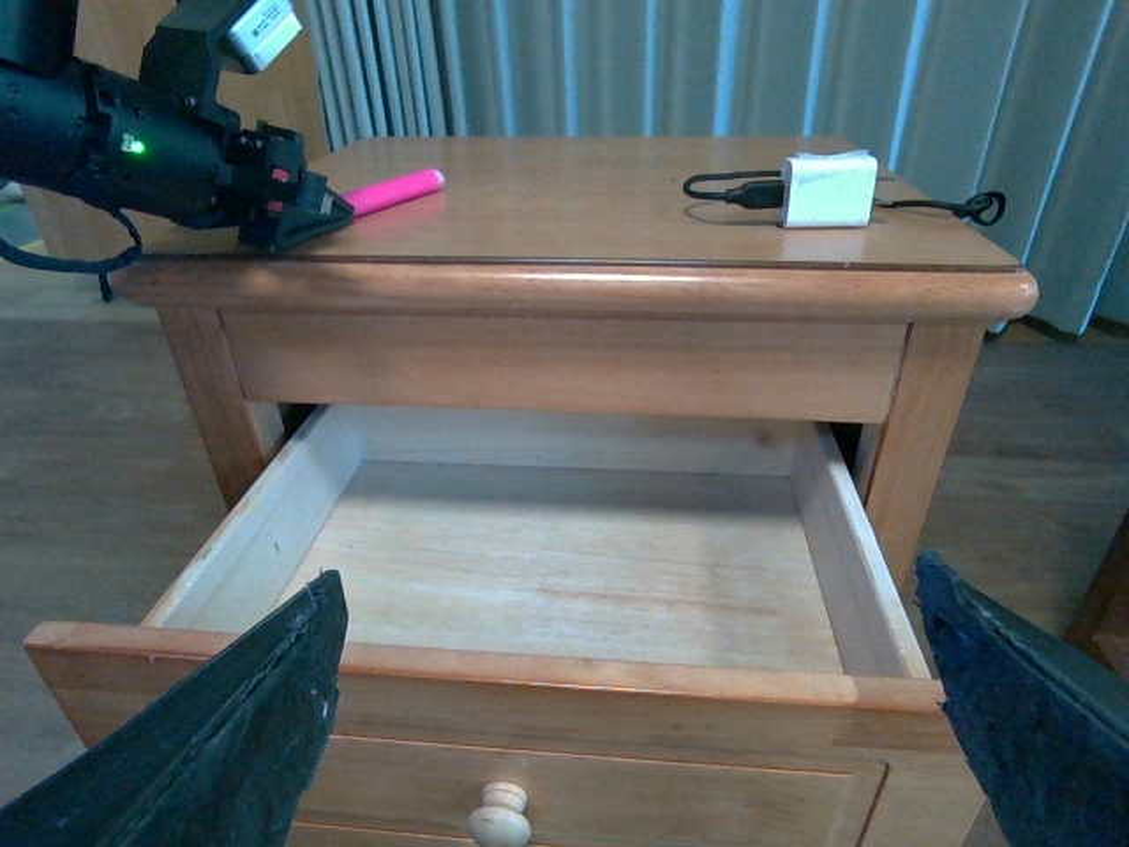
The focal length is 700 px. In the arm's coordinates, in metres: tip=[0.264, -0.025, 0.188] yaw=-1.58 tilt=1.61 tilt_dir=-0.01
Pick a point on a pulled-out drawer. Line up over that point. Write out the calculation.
Pulled-out drawer: pixel (461, 671)
Spot straight below the gripper: below the picture
Error right in the picture ≈ -0.051 m
Error up in the picture ≈ 0.108 m
Picture right, in the arm's axes = (cos(yaw), sin(yaw)) = (cos(-1.58), sin(-1.58)) = (-0.009, -1.000)
Picture up, in the arm's axes = (-sin(yaw), cos(yaw)) = (1.000, -0.009)
Move = error right × picture right + error up × picture up = -0.051 × (-0.009, -1.000) + 0.108 × (1.000, -0.009) = (0.108, 0.050) m
Target = tip + move = (0.264, -0.025) + (0.108, 0.050) = (0.372, 0.025) m
Length of the move = √(0.108² + 0.050²) = 0.119 m
Lined up to begin with (within 0.02 m)? 0.119 ≥ 0.02, so no
